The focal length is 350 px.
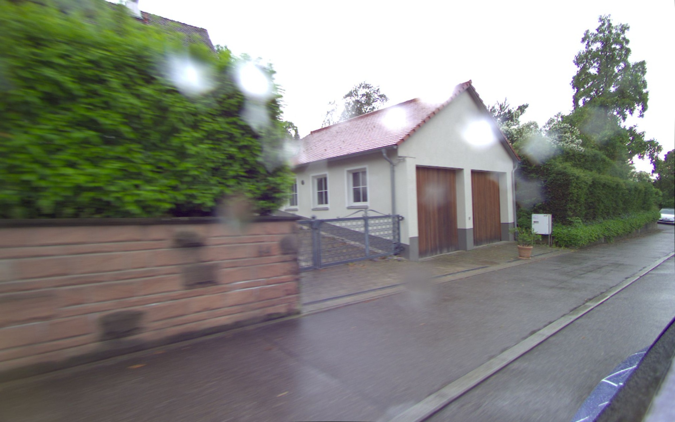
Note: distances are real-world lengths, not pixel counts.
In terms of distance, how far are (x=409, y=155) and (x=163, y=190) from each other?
277 inches

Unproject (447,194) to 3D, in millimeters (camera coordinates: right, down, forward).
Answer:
(3896, -402, 11908)

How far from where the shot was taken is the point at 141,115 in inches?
147

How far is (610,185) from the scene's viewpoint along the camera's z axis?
662 inches

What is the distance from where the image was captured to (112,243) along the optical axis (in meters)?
3.48

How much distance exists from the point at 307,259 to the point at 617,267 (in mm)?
7828

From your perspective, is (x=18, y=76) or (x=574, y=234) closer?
(x=18, y=76)

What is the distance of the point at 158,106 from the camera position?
3.97 m

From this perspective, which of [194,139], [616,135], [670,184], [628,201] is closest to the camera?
[194,139]

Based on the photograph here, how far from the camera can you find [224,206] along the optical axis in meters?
4.50

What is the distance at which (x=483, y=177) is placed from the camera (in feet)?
44.6

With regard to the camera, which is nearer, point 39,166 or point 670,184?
point 39,166

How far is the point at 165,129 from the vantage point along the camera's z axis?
12.9 feet

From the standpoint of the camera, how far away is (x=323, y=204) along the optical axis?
12.7 m

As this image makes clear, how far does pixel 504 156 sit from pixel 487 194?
1733 mm

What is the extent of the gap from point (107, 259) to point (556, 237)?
15.3 metres

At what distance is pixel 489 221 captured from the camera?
13849 mm

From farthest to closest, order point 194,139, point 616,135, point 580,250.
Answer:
1. point 616,135
2. point 580,250
3. point 194,139

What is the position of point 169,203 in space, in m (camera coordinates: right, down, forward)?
(-1.96, -0.04, 4.17)

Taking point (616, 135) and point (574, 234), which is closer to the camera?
point (574, 234)

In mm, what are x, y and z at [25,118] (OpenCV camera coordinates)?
(-2838, -783, 3218)

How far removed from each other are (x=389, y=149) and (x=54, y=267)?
27.2 ft

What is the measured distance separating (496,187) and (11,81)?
14773mm
